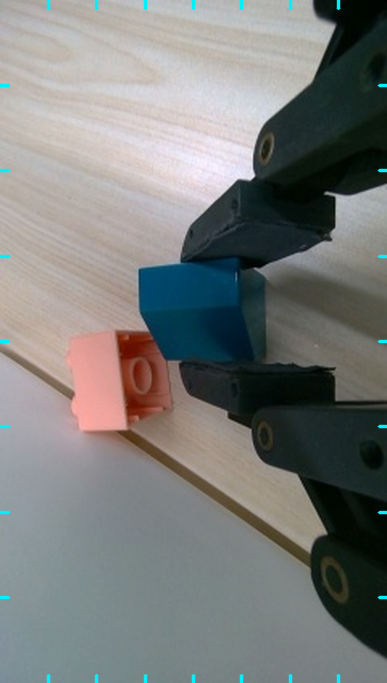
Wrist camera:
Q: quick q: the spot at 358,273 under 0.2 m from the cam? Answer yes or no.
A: Yes
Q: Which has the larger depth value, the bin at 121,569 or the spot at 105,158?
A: The spot at 105,158
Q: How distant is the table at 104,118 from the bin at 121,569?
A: 0.165 m
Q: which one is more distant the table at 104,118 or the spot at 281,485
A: The table at 104,118
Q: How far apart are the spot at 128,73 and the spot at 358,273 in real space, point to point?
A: 0.124 m
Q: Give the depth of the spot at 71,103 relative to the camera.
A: 0.155 m
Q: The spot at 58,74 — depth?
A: 0.158 m
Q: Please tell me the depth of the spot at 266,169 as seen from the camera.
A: 0.069 m
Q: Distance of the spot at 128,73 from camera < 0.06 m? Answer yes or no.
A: No
